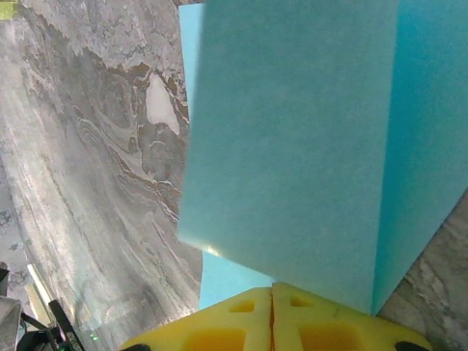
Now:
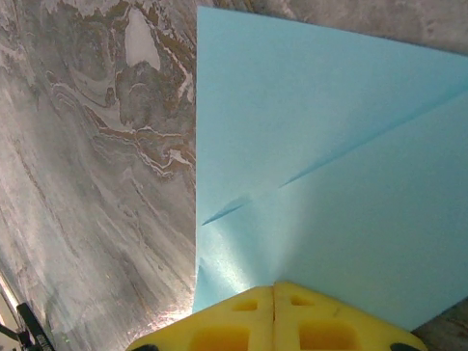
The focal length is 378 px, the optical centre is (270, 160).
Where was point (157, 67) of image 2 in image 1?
[177, 132]
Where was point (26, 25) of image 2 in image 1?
[54, 59]
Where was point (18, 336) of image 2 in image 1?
[50, 331]
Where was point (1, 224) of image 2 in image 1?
[33, 226]
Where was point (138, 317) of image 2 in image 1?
hidden
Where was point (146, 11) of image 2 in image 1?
[165, 79]
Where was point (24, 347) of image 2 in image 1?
[56, 343]
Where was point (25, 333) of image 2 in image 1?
[56, 328]
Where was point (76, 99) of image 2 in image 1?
[101, 138]
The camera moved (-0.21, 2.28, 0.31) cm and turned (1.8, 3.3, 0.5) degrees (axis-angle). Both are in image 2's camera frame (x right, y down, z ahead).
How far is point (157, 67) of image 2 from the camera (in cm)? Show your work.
Same point in image 1: (177, 132)
Lens distortion: small
Corrected for the turn = (177, 132) rotated by (-1.8, -3.3, -0.5) degrees = (154, 144)
Disparity in y = 144 - 67 = 77 px
Pixels from centre = 144 - 160 = -16 px
Depth = (focal length × move down - pixels from centre × move ahead) / disparity = (378 × 2.28 - (-16) × 0.31) / 77 = (861.84 - (-4.96)) / 77 = 866.8 / 77 = 11.3 cm
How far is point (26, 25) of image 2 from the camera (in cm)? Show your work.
Same point in image 1: (54, 59)
Lens distortion: small
Corrected for the turn = (54, 59) rotated by (-1.8, -3.3, -0.5) degrees = (25, 70)
Disparity in y = 70 - 25 = 45 px
Pixels from centre = 70 - 160 = -90 px
Depth = (focal length × move down - pixels from centre × move ahead) / disparity = (378 × 2.28 - (-90) × 0.31) / 45 = (861.84 - (-27.9)) / 45 = 889.74 / 45 = 19.8 cm
